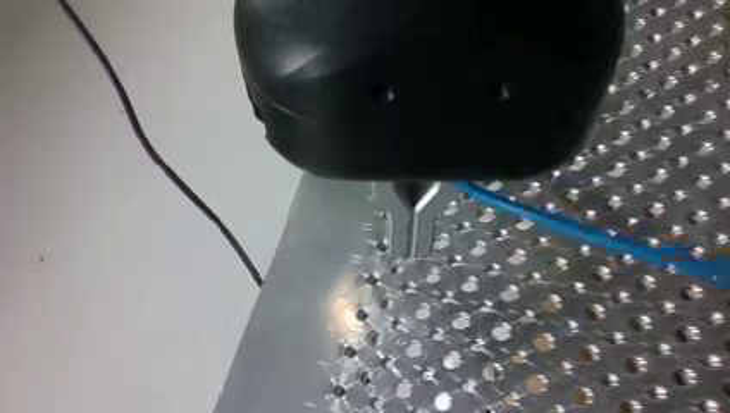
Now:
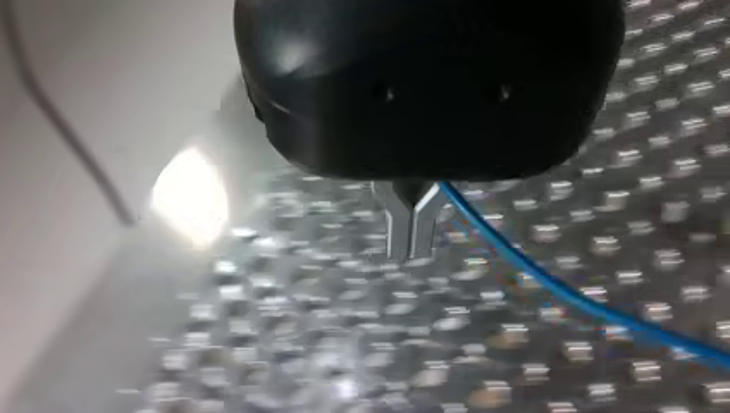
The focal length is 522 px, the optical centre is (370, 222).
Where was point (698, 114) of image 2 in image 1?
[714, 169]
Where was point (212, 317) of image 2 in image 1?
[355, 346]
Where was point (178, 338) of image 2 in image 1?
[332, 363]
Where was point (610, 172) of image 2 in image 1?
[650, 220]
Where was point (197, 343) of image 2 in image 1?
[348, 366]
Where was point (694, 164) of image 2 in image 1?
[712, 212]
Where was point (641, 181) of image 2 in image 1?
[673, 227]
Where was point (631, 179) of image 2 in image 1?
[666, 226]
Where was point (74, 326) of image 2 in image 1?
[244, 356]
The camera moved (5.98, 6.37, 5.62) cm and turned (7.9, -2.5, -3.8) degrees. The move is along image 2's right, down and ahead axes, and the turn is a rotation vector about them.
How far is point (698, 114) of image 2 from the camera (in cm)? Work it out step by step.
Match in image 1: (714, 169)
Lens distortion: small
With the camera's turn undone = (714, 169) rotated by (-7.9, 2.5, 3.8) degrees = (748, 265)
Parallax in y = 265 - 114 = 151 px
Pixels from centre = 265 - 222 = 43 px
Depth = (focal length × move down - pixels from centre × move ahead) / parallax = (522 × 6.37 - 43 × 5.62) / 151 = (3325.14 - 241.66) / 151 = 3083.48 / 151 = 20.4 cm
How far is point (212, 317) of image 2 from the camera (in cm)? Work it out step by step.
Match in image 1: (355, 346)
Lens distortion: small
With the camera's turn undone = (355, 346) rotated by (-7.9, 2.5, 3.8) degrees = (367, 424)
Parallax in x = 367 - 212 = 155 px
Pixels from centre = 367 - 370 = -3 px
Depth = (focal length × move right - pixels from centre × move ahead) / parallax = (522 × 5.98 - (-3) × 5.62) / 155 = (3121.56 - (-16.86)) / 155 = 3138.42 / 155 = 20.2 cm
